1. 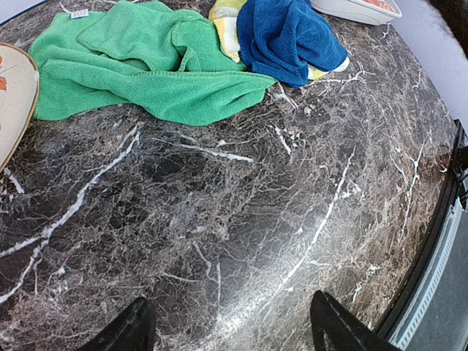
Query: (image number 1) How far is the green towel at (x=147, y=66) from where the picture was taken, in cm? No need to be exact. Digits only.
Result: 24
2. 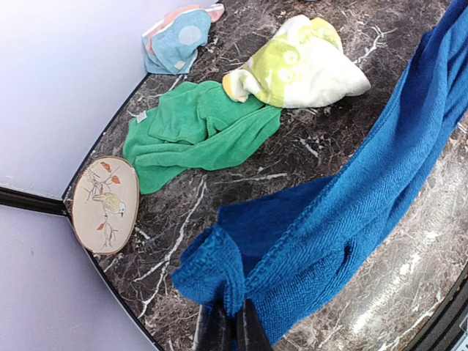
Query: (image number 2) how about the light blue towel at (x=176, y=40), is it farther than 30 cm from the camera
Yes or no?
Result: yes
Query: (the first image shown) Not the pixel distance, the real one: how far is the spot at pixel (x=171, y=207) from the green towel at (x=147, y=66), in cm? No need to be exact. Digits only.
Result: 15
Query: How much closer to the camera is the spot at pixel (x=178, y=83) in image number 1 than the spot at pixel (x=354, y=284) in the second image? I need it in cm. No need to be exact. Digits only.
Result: 7
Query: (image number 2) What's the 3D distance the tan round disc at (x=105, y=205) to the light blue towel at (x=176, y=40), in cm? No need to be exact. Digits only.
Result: 35
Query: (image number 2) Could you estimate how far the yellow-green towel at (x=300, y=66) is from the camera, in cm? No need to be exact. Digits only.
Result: 36
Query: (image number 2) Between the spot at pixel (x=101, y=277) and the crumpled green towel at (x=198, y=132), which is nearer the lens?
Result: crumpled green towel at (x=198, y=132)
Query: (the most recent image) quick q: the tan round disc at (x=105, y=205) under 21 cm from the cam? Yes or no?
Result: no
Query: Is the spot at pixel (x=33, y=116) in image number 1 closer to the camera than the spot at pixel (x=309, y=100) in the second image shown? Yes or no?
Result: yes
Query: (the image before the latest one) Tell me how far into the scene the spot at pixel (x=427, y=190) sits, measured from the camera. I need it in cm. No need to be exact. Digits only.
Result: 41
